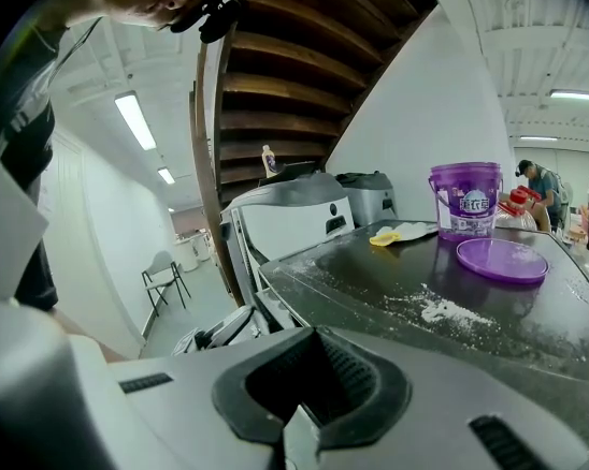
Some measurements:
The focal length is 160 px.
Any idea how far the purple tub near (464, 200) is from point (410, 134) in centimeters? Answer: The distance of the purple tub near (464, 200) from point (410, 134) is about 123.1 cm.
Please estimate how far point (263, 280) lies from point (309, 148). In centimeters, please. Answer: The segment joining point (263, 280) and point (309, 148) has a length of 171.4 cm.
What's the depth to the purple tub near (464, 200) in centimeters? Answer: Relative to the camera, the purple tub near (464, 200) sits at a depth of 21.6 cm.
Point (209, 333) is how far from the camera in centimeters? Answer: The distance from the camera to point (209, 333) is 24.2 cm.
